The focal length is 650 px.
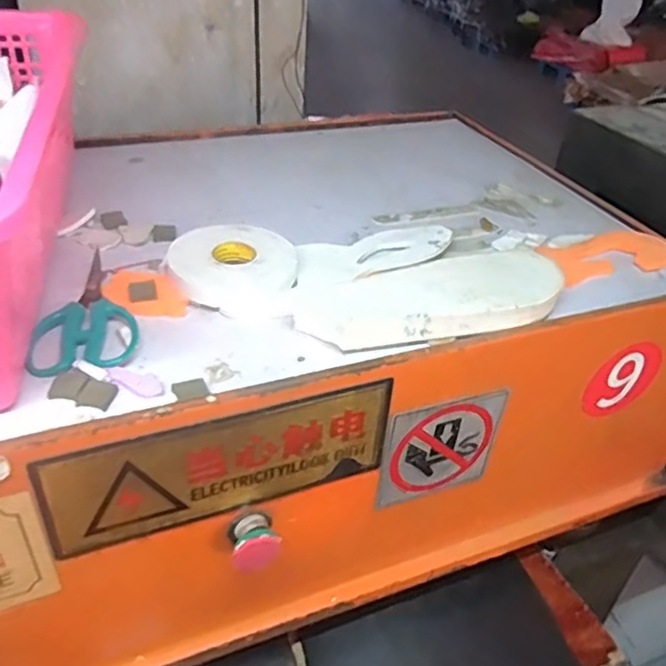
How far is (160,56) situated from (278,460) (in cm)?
124.6

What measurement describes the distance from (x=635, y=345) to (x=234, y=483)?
41.6cm

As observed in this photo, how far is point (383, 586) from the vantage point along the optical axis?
700 mm

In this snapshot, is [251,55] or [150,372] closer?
[150,372]

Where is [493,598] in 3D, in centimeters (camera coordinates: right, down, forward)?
(18.9, 31.4, 77.0)

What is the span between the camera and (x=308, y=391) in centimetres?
51.0

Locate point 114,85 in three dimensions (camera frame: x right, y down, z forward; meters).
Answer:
(-0.499, -0.565, 1.487)

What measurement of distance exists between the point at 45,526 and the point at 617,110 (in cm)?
88.4

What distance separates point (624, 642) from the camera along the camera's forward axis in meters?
1.251

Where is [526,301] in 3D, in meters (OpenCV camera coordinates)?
(0.172, -0.028, 0.577)

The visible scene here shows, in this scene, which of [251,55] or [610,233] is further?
[251,55]

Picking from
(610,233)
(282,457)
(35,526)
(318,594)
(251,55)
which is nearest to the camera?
(35,526)

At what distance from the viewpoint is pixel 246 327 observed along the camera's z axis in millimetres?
568

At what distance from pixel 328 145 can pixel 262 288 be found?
15.57 inches

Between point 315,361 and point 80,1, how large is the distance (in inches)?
47.02

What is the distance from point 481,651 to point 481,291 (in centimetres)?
41.2

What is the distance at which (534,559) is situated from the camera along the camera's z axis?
82.6cm

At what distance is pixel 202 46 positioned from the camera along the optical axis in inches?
58.56

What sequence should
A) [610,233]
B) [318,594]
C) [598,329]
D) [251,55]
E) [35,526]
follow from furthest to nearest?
[251,55], [610,233], [318,594], [598,329], [35,526]

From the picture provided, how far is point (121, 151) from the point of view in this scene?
2.818 feet

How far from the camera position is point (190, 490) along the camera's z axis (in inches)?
20.32

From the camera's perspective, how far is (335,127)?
100.8 cm

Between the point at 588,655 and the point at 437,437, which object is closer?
the point at 437,437
